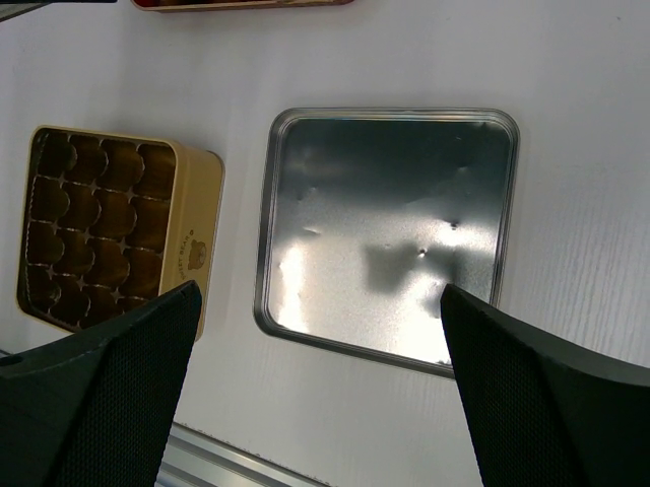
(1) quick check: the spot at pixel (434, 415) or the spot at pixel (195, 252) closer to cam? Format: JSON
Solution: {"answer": "spot at pixel (434, 415)"}
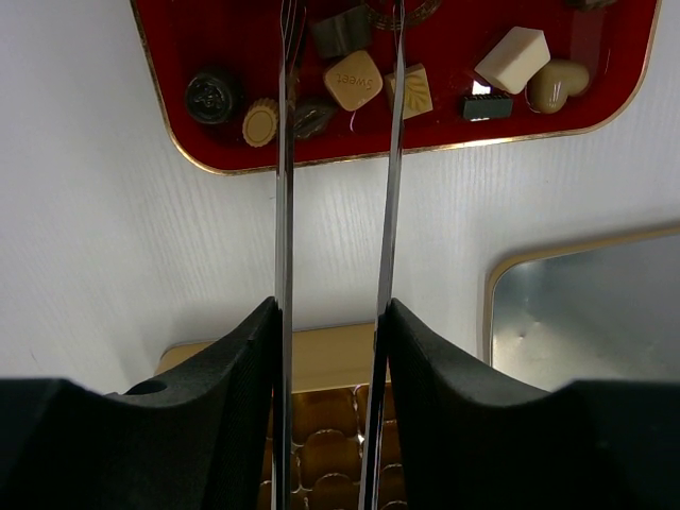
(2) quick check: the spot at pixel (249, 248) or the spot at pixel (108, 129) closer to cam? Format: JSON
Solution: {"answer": "spot at pixel (108, 129)"}
